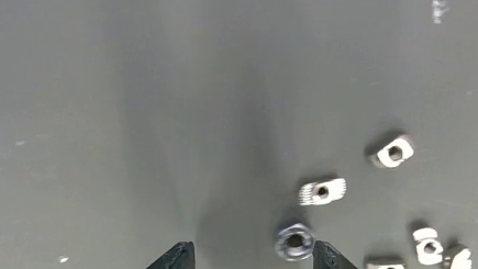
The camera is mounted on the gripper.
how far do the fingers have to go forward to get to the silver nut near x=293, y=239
8 millimeters
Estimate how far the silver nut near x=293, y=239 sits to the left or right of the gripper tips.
Right by 15 millimeters
